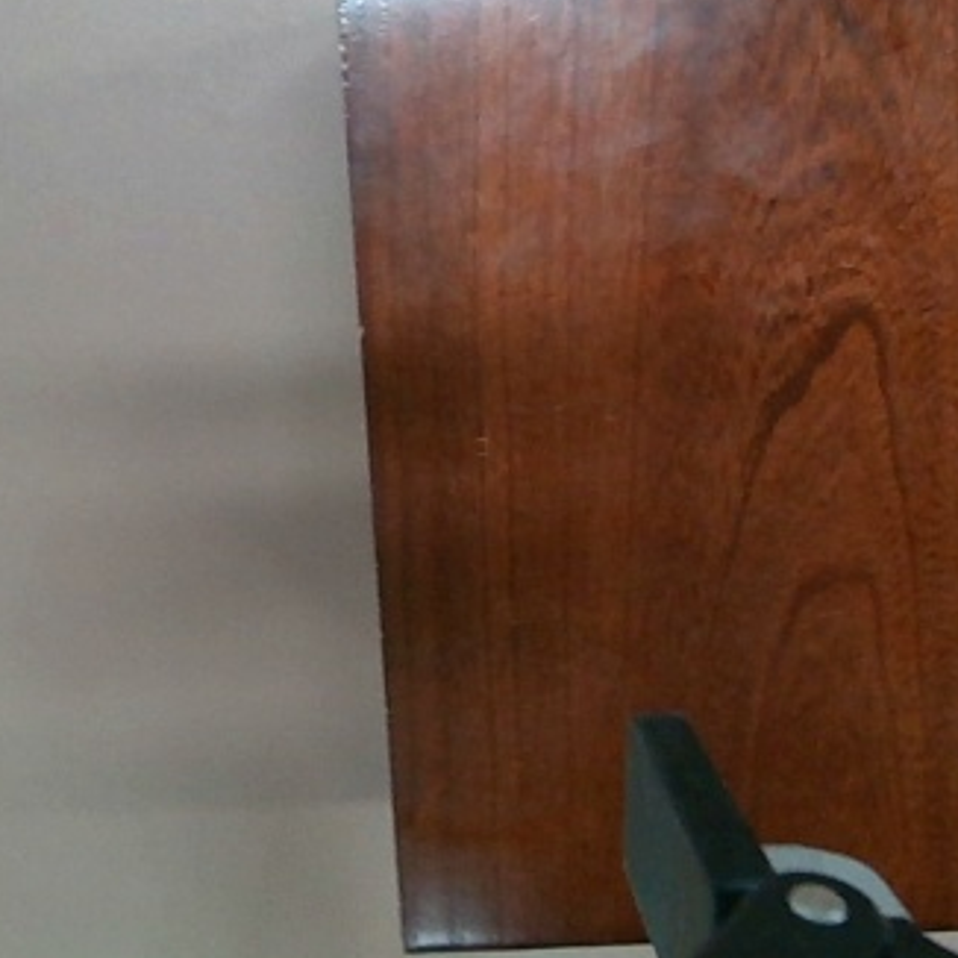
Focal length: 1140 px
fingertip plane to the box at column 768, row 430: 20 centimeters
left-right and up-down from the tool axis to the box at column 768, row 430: 14 centimeters right, 1 centimeter up
